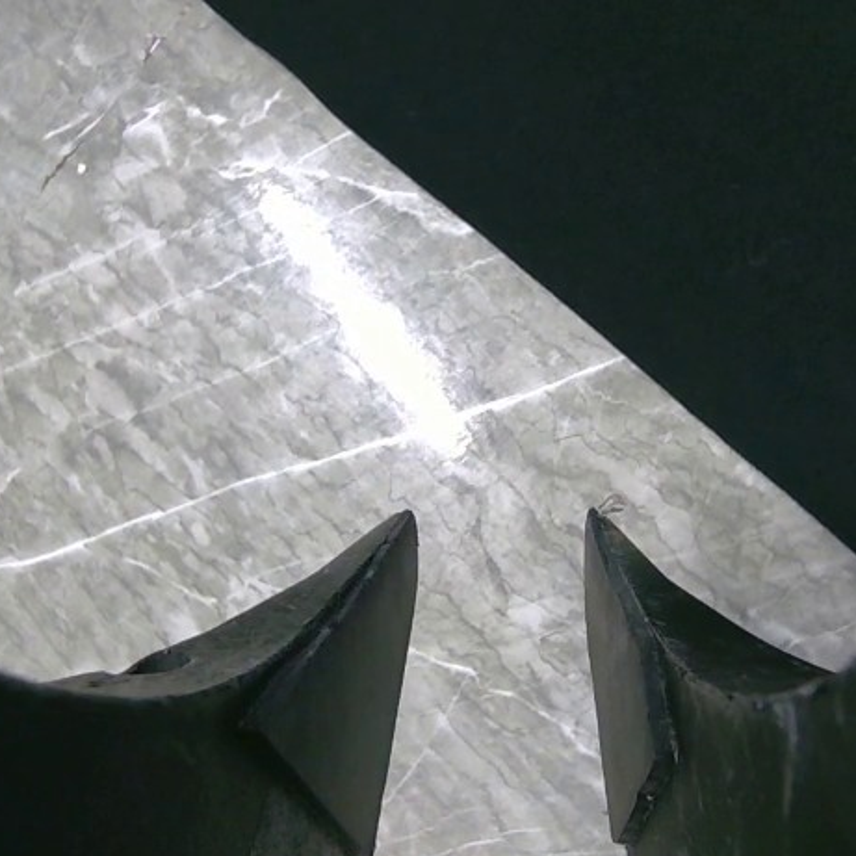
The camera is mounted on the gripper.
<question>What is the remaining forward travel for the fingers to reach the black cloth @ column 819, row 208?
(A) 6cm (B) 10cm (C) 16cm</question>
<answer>B</answer>
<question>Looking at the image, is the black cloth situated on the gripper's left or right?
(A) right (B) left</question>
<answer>A</answer>
